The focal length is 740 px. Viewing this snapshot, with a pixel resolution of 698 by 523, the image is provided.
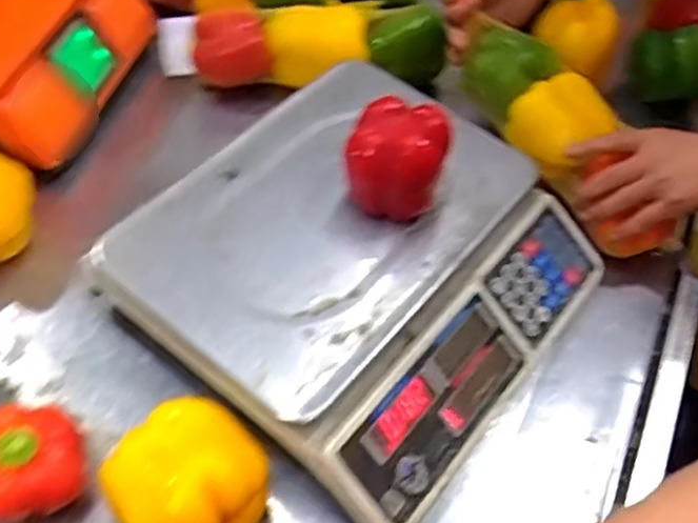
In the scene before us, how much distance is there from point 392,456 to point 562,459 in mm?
163

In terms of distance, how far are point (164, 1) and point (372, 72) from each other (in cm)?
30.6

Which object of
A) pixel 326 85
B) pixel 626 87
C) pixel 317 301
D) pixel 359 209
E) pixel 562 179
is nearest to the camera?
pixel 317 301

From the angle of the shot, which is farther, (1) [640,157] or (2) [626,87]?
(2) [626,87]

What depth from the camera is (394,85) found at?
673 millimetres

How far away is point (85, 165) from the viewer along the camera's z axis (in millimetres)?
737

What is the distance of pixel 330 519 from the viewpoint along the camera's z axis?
556 millimetres

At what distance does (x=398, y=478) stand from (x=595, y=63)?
1.712 ft

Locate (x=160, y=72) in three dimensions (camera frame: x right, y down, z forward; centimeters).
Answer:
(-20.0, -20.2, 78.4)

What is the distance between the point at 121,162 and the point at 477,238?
38.0 centimetres

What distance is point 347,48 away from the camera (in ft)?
2.44

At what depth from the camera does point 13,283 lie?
687mm

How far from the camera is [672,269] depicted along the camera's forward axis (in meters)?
0.70

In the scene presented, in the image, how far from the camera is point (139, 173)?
759 mm

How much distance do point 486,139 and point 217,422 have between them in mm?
336

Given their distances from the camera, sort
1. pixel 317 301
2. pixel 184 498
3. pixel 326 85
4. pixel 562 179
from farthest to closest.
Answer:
pixel 562 179, pixel 326 85, pixel 317 301, pixel 184 498

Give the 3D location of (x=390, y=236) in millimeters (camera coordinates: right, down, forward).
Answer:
(33, -20, 589)

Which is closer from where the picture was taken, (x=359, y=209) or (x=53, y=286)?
(x=359, y=209)

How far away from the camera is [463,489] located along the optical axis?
1.870ft

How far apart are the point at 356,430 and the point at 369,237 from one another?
156 millimetres

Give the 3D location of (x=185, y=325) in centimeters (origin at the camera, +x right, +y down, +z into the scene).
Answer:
(-11.6, 4.6, 53.2)

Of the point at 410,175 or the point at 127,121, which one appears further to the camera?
the point at 127,121

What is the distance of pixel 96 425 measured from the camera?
0.58 metres
